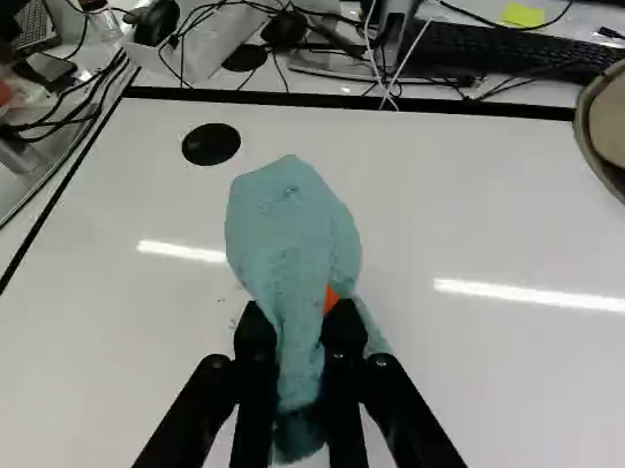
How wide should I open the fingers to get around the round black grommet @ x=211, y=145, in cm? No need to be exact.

9 cm

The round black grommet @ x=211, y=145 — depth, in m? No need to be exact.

0.40 m

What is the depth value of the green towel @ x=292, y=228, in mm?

129 mm

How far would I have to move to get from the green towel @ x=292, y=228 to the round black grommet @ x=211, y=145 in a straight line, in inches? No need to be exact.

13 in

